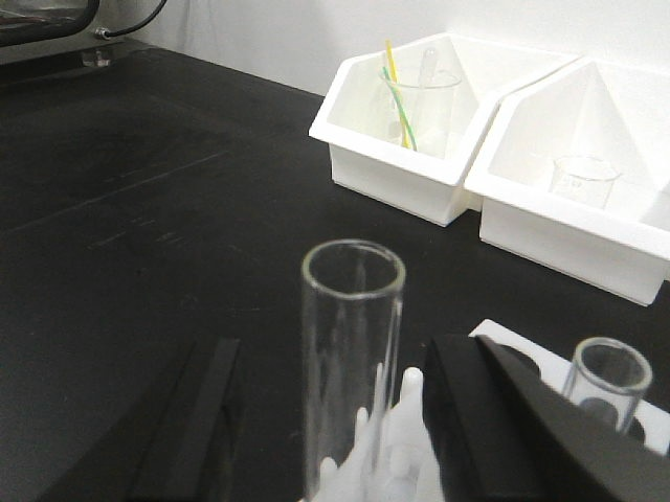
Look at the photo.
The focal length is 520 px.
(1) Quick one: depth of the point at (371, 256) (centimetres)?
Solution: 13.3 cm
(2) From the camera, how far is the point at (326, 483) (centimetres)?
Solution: 14.8 cm
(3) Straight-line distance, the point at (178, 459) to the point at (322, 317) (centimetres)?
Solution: 4.7 cm
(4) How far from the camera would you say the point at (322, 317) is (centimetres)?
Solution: 11.5 cm
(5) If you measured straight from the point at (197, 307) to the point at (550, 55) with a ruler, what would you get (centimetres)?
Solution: 44.3 cm
